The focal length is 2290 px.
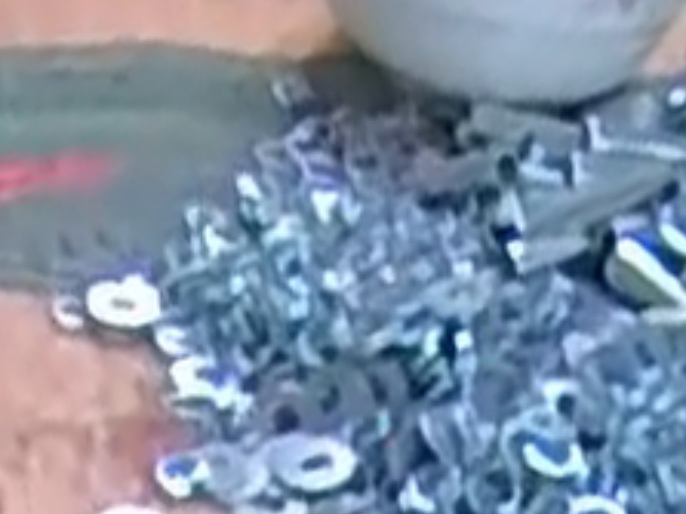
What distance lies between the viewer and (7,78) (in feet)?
2.256

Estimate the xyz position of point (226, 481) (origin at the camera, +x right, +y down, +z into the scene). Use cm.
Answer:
(-2.8, 5.4, 55.4)

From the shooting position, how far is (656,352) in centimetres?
57.4

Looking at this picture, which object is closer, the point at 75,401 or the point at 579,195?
the point at 75,401

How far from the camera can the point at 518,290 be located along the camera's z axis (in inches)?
23.78

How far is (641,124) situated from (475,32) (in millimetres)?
59

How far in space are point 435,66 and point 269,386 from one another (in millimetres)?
157

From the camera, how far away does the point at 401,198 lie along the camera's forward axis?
0.669 meters

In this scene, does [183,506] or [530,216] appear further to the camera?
[530,216]

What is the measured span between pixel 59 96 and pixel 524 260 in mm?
153

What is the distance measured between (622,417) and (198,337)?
121 millimetres

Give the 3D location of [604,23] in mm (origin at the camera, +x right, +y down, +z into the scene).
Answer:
(81, -73, 712)

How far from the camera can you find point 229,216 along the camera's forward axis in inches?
25.19

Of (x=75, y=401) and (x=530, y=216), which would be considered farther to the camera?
(x=530, y=216)

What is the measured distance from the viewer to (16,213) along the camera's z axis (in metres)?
0.637

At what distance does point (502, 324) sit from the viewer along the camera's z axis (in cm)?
58.4

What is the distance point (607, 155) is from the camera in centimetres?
66.4

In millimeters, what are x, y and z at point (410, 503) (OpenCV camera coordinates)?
(16, 58, 538)

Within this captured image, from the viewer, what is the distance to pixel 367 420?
0.572 meters

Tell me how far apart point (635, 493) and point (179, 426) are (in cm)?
11.6

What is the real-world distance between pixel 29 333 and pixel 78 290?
0.033 m
